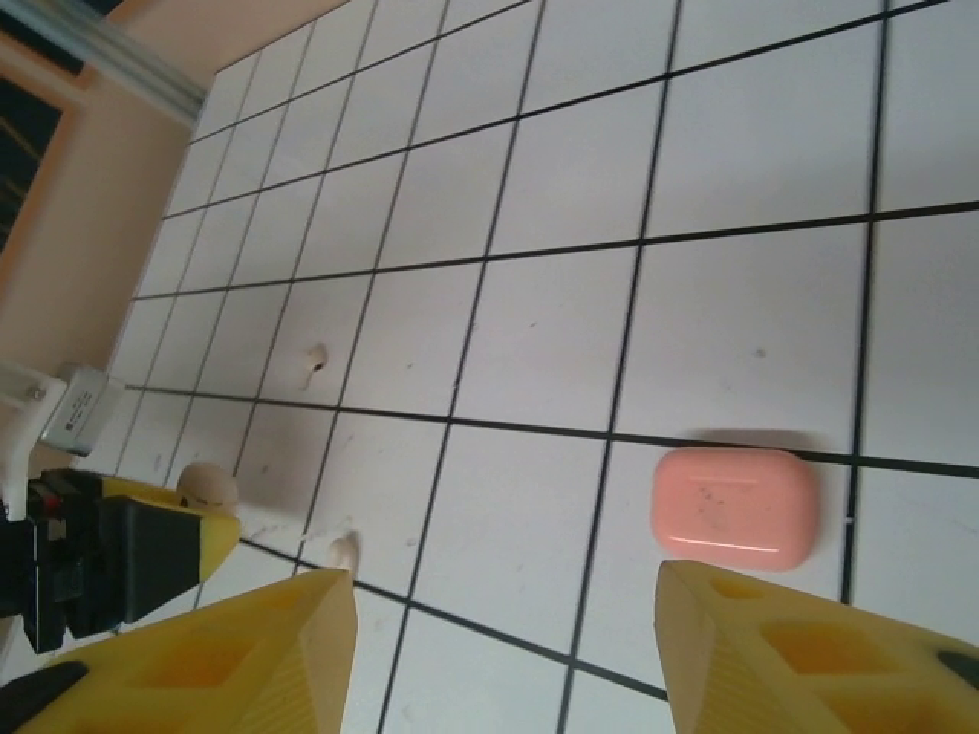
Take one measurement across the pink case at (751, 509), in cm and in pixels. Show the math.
True span ≈ 6.0 cm
Edge pixels: (650, 509), (820, 509)
Span in the image = 820 − 650 = 170 px
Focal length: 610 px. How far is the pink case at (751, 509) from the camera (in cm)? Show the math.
Distance = focal length × true span ÷ span in the image = 610 × 6.0 ÷ 170 = 21.5 cm
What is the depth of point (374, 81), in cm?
50.7
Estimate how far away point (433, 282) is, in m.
0.387
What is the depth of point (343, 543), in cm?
36.1
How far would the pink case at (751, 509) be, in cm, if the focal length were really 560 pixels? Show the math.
Distance = focal length × true span ÷ span in the image = 560 × 6.0 ÷ 170 = 19.8 cm
